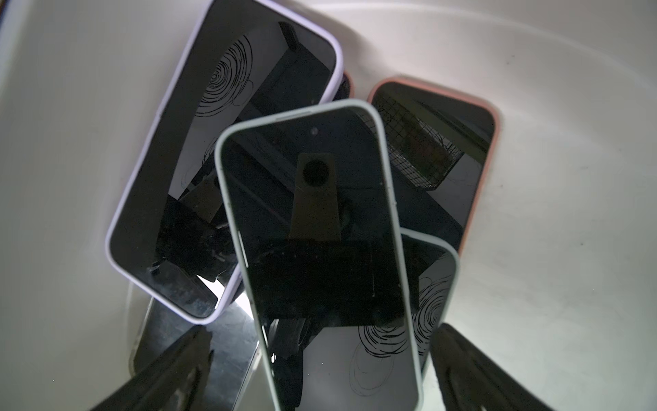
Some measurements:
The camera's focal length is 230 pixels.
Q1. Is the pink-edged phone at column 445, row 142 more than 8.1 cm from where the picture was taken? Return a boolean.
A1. true

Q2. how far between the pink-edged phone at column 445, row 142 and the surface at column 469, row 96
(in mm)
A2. 25

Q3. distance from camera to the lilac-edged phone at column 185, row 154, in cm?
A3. 12.2

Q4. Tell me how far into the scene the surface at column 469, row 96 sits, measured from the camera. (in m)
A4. 0.122

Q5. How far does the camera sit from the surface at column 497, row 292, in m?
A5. 0.137

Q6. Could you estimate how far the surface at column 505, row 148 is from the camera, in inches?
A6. 4.9

